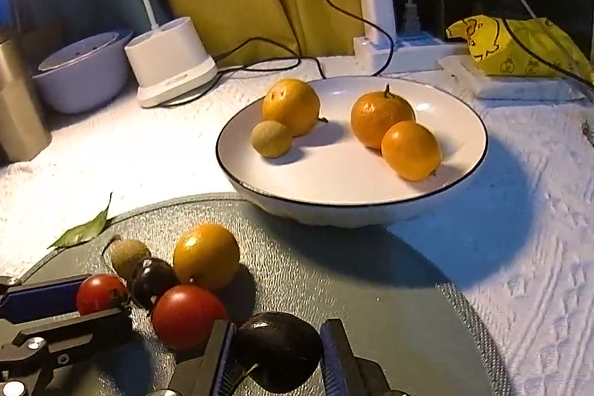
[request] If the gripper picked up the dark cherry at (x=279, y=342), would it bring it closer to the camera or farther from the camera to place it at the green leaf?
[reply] farther
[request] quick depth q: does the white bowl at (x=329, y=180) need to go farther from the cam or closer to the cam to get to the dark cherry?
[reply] closer
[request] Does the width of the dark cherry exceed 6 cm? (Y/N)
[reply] N
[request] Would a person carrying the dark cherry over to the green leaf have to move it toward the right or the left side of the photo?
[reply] left
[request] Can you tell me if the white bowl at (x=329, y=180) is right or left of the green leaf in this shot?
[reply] right
